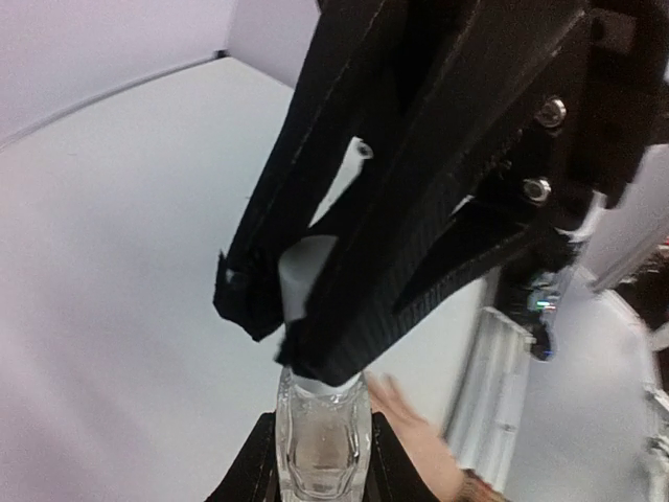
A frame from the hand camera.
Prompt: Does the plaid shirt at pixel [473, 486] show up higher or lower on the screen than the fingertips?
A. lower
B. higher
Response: A. lower

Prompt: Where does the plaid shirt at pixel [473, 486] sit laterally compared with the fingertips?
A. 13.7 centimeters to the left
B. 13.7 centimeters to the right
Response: B. 13.7 centimeters to the right

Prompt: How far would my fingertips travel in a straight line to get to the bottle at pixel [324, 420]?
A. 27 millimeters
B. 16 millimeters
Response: A. 27 millimeters

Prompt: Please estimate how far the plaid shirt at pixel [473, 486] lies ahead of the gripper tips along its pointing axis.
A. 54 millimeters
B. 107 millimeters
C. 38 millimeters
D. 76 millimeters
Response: D. 76 millimeters

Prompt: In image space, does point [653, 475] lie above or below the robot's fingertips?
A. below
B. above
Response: A. below

